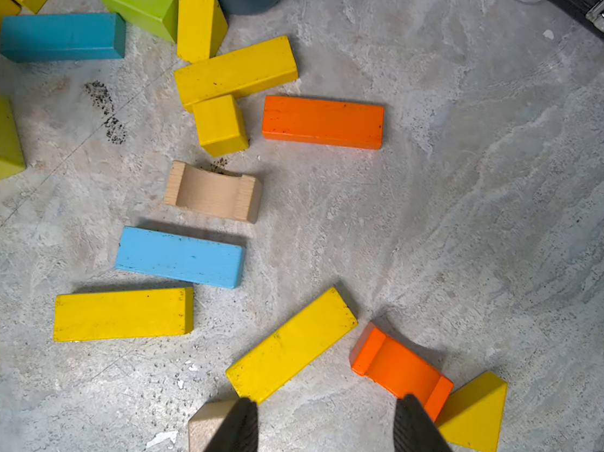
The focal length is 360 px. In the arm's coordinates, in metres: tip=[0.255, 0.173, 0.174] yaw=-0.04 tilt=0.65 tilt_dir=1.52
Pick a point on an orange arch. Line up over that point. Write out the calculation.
Orange arch: pixel (401, 372)
Spot straight below the gripper: (313, 333)
Gap right in the picture ≈ 0.059 m
Gap up in the picture ≈ -0.023 m
Picture right, in the arm's axes = (cos(yaw), sin(yaw)) = (cos(-0.04), sin(-0.04)) = (0.999, -0.040)
Picture up, in the arm's axes = (-sin(yaw), cos(yaw)) = (0.040, 0.999)
Move = gap right * picture right + gap up * picture up = 0.059 * (0.999, -0.040) + (-0.023) * (0.040, 0.999) = (0.058, -0.025) m
Target = tip + move = (0.255, 0.173) + (0.058, -0.025) = (0.313, 0.148) m
Distance to move = sqrt(0.058^2 + (-0.025)^2) = 0.063 m
Lined up before moving (within 0.02 m)? 0.063 >= 0.02, so no
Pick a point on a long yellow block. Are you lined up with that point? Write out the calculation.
Long yellow block: pixel (293, 345)
Spot straight below the gripper: (313, 333)
Gap right in the picture ≈ -0.014 m
Gap up in the picture ≈ -0.008 m
Picture right, in the arm's axes = (cos(yaw), sin(yaw)) = (cos(-0.04), sin(-0.04)) = (0.999, -0.040)
Picture up, in the arm's axes = (-sin(yaw), cos(yaw)) = (0.040, 0.999)
Move = gap right * picture right + gap up * picture up = -0.014 * (0.999, -0.040) + (-0.008) * (0.040, 0.999) = (-0.014, -0.007) m
Target = tip + move = (0.255, 0.173) + (-0.014, -0.007) = (0.241, 0.166) m
Distance to move = sqrt((-0.014)^2 + (-0.007)^2) = 0.016 m
Lined up (within 0.02 m)? 0.016 < 0.02, so yes
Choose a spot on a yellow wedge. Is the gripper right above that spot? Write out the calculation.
Yellow wedge: pixel (474, 412)
Spot straight below the gripper: (313, 333)
Gap right in the picture ≈ 0.102 m
Gap up in the picture ≈ -0.043 m
Picture right, in the arm's axes = (cos(yaw), sin(yaw)) = (cos(-0.04), sin(-0.04)) = (0.999, -0.040)
Picture up, in the arm's axes = (-sin(yaw), cos(yaw)) = (0.040, 0.999)
Move = gap right * picture right + gap up * picture up = 0.102 * (0.999, -0.040) + (-0.043) * (0.040, 0.999) = (0.100, -0.047) m
Target = tip + move = (0.255, 0.173) + (0.100, -0.047) = (0.355, 0.126) m
Distance to move = sqrt(0.100^2 + (-0.047)^2) = 0.110 m
Lined up (within 0.02 m)? 0.110 >= 0.02, so no
